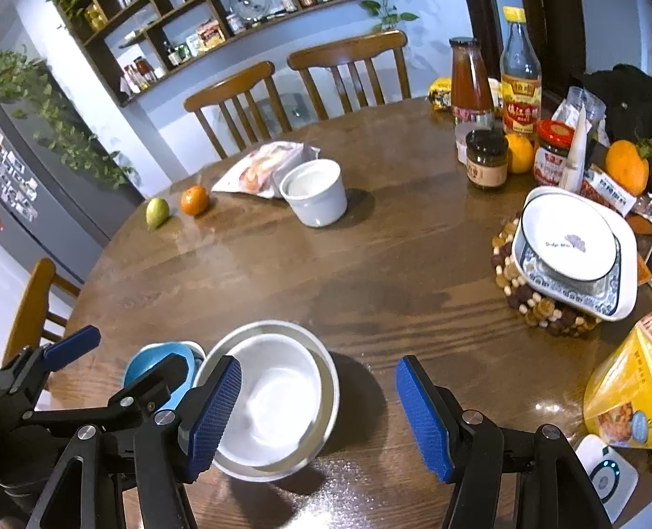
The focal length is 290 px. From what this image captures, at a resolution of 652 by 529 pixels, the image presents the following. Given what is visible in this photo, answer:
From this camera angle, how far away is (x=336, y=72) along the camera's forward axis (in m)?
0.930

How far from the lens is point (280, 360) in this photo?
263mm

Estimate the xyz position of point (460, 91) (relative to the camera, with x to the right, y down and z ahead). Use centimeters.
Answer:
(20.8, -27.1, 35.8)

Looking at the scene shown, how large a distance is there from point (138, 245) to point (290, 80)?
1.110 meters

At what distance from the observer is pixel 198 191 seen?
0.523 metres

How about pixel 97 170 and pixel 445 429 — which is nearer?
pixel 445 429

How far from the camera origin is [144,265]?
1.691 ft

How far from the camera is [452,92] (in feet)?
1.234

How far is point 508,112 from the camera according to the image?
331mm

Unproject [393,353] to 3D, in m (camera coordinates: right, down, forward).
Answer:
(0.064, 0.084, 0.262)

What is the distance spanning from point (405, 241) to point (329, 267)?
9.8 cm

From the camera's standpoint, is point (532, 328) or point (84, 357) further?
point (84, 357)

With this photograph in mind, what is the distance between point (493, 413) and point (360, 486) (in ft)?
0.427

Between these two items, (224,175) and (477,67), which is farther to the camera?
(224,175)

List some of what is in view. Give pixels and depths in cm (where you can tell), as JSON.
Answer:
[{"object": "beaded trivet", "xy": [539, 310], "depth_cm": 21.1}, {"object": "nested bowls", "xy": [274, 400], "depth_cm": 25.6}, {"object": "yellow box", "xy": [642, 386]}, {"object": "white ramekin", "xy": [315, 193]}, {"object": "round white plate", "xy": [566, 240], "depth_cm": 22.7}]

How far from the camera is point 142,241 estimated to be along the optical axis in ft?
1.919

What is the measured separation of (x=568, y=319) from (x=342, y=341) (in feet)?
0.750

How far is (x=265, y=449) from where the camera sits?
0.217 meters
